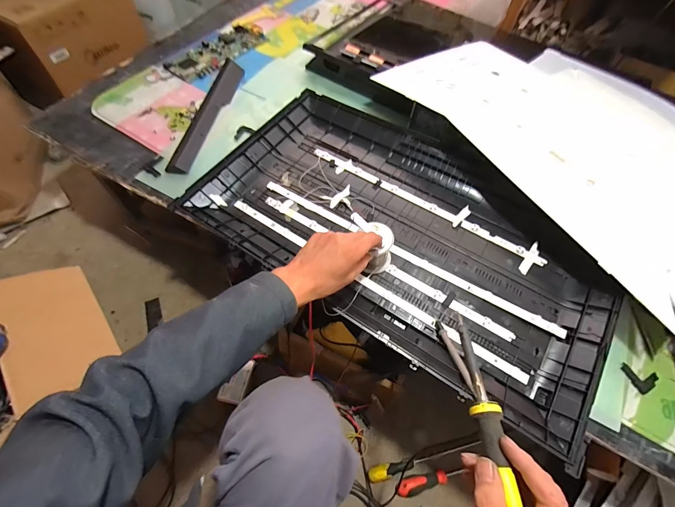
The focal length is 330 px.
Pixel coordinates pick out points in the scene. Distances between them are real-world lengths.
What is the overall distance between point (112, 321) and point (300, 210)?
54.3 centimetres

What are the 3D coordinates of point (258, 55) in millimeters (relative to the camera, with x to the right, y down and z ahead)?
(-221, -548, 911)

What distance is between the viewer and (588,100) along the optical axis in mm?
722

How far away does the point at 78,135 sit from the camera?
0.718 meters

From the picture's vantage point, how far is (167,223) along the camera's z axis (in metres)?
0.872

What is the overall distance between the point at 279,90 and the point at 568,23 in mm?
926

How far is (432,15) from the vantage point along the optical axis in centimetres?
162.7

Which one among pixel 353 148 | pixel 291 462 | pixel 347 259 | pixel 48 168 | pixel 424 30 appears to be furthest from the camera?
pixel 424 30

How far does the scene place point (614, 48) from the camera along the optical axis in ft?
3.367

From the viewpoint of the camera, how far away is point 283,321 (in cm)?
40.2

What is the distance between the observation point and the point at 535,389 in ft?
1.551

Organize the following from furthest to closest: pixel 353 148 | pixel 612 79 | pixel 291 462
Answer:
pixel 612 79, pixel 353 148, pixel 291 462

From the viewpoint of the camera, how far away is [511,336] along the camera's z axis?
1.671ft

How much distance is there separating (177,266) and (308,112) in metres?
0.522

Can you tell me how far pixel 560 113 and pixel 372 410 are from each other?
0.752m

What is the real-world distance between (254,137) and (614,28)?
1.157m

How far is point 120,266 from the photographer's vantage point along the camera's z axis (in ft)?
2.936

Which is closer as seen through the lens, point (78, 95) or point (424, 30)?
point (78, 95)

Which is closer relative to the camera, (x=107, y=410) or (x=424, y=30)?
(x=107, y=410)

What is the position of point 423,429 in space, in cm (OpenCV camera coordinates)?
(19.1, 39.1, 72.9)

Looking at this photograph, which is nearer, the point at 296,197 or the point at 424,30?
the point at 296,197

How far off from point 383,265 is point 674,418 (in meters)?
0.481

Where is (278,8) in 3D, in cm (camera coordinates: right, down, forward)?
(-18.9, -78.6, 105.4)
